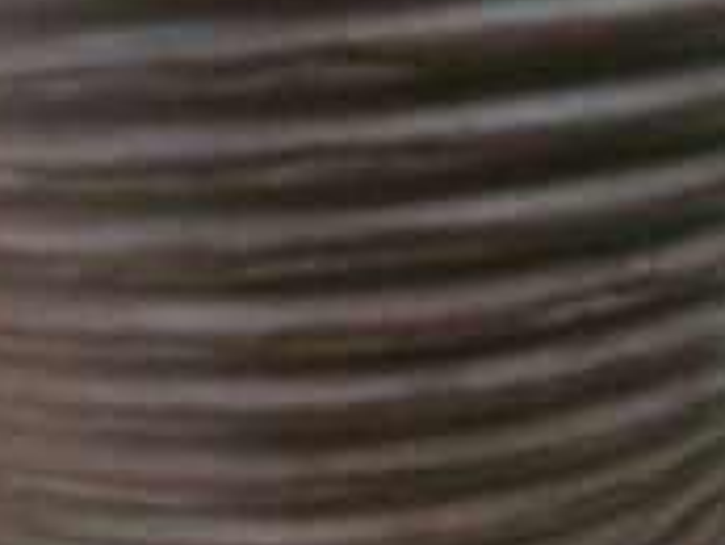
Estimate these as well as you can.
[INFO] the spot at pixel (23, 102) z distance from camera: 0.04 m
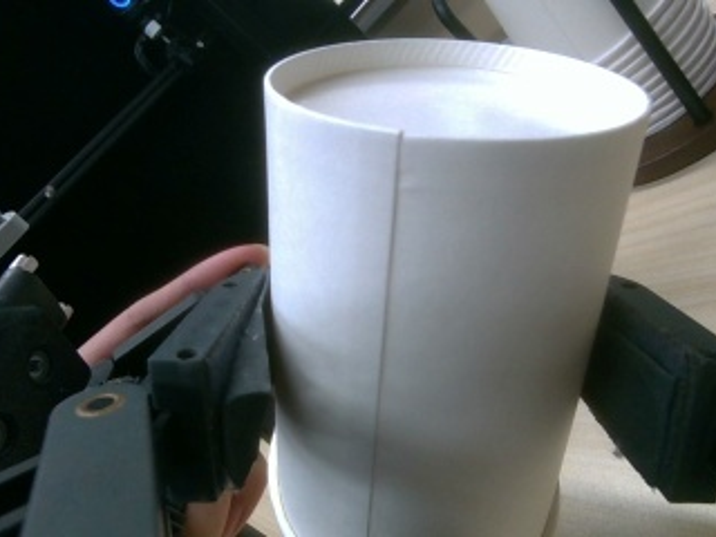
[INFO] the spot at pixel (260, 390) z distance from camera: 0.07 m
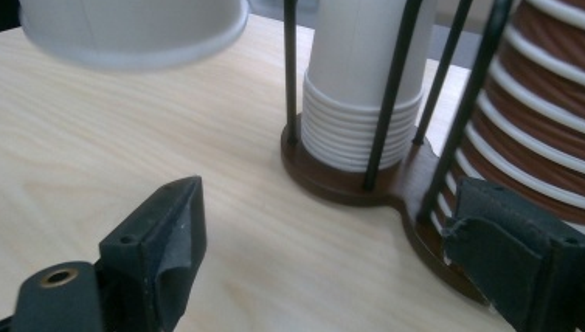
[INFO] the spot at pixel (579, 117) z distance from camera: 0.11 m
